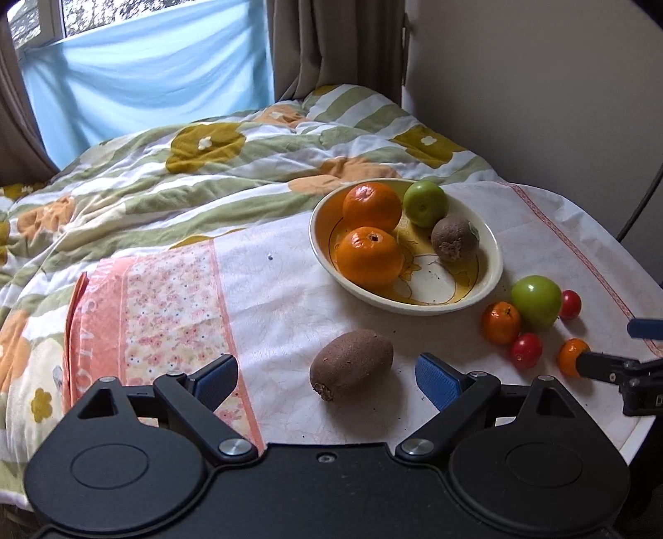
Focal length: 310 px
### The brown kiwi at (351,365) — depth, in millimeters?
Roughly 203 millimeters

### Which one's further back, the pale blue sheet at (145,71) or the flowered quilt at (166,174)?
The pale blue sheet

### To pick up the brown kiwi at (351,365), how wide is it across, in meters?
Roughly 0.040 meters

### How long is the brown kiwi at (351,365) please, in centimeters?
Roughly 6.2 centimeters

